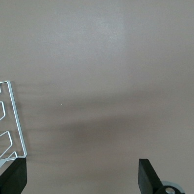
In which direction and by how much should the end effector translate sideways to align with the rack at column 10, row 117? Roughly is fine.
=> Left: 23 cm.
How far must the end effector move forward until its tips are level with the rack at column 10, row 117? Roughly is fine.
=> 37 cm.
